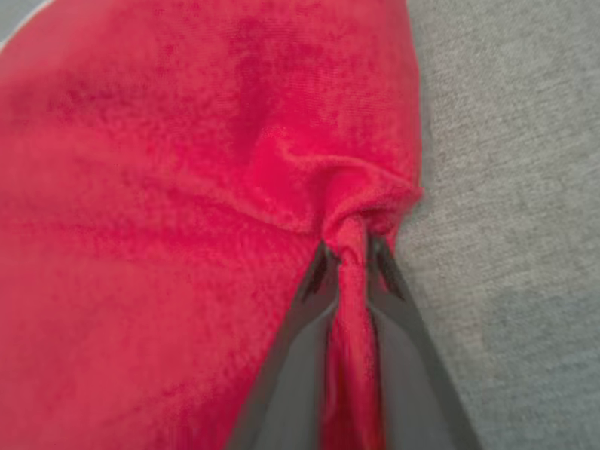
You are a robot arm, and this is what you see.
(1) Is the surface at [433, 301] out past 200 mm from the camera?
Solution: no
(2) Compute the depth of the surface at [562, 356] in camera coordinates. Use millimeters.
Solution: about 86 mm
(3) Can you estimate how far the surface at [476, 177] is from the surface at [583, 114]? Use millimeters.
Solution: about 34 mm
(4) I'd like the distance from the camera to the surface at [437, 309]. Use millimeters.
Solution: about 99 mm
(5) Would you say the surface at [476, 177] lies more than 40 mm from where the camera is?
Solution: yes
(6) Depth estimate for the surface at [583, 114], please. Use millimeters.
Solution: about 95 mm
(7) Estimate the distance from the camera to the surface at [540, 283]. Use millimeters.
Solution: about 91 mm
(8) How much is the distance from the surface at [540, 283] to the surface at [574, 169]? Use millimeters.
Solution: about 32 mm
